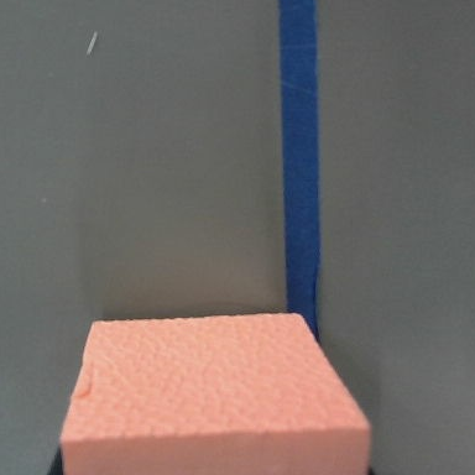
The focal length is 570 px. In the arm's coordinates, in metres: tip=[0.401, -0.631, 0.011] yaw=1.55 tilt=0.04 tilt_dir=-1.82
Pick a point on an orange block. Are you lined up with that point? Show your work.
Orange block: at (210, 426)
Spot straight below the gripper: (198, 426)
Offset right in the image ≈ 0.000 m
Offset up in the image ≈ 0.027 m
Image right, in the arm's axes = (cos(yaw), sin(yaw)) = (cos(1.55), sin(1.55)) = (0.021, 1.000)
Image up, in the arm's axes = (-sin(yaw), cos(yaw)) = (-1.000, 0.021)
Move = offset right × image right + offset up × image up = 0.000 × (0.021, 1.000) + 0.027 × (-1.000, 0.021) = (-0.027, 0.001) m
Target = tip + move = (0.401, -0.631) + (-0.027, 0.001) = (0.374, -0.630) m
Length of the move = √((-0.027)² + 0.001²) = 0.027 m
Lined up (within 0.02 m)? 0.027 ≥ 0.02, so no
